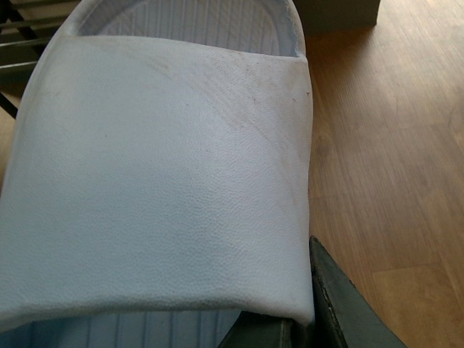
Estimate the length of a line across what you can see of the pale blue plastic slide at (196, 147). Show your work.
Physical size ≈ 7.5 cm
Edge pixels: (12, 149), (310, 147)
Apparent size = √((310 − 12)² + (149 − 147)²) = 298 px
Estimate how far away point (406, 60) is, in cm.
73.8
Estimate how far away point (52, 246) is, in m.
0.065
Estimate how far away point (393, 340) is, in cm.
6.2
